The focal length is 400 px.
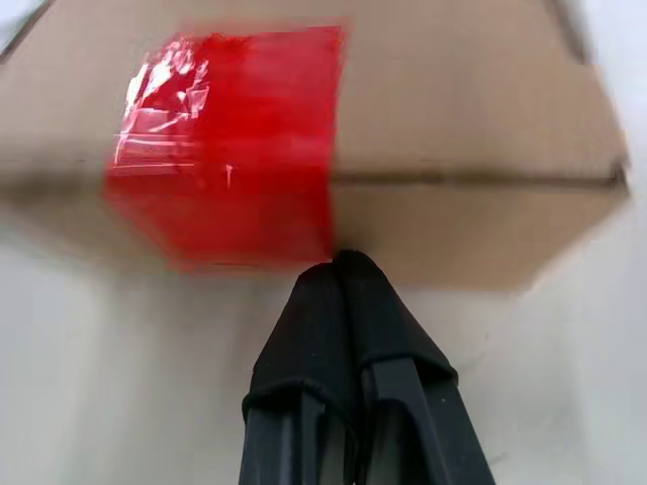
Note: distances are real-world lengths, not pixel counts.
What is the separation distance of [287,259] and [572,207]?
0.057m

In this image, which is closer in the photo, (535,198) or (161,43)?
(535,198)

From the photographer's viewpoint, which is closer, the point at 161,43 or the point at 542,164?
the point at 542,164

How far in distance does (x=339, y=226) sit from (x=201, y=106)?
0.036 meters

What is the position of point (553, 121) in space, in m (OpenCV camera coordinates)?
(0.042, -0.021, 0.070)

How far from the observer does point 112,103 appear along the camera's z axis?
0.081 m

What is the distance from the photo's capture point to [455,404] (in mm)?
59

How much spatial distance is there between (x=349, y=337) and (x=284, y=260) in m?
0.032

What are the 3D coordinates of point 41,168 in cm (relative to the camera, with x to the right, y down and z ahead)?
(-5.2, -1.3, 7.4)

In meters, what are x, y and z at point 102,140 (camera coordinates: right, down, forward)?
(-0.041, -0.019, 0.074)

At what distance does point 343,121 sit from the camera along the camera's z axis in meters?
0.072

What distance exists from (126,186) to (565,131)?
78 mm

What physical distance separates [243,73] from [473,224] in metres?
0.055

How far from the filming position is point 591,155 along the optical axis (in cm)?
6.5

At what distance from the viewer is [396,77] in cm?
7.8

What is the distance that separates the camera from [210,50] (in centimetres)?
8.6

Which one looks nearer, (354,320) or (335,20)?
(354,320)

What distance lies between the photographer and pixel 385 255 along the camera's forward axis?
0.087 metres

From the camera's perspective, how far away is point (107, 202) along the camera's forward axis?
77 mm

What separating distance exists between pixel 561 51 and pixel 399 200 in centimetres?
4.8

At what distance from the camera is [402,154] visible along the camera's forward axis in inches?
2.67
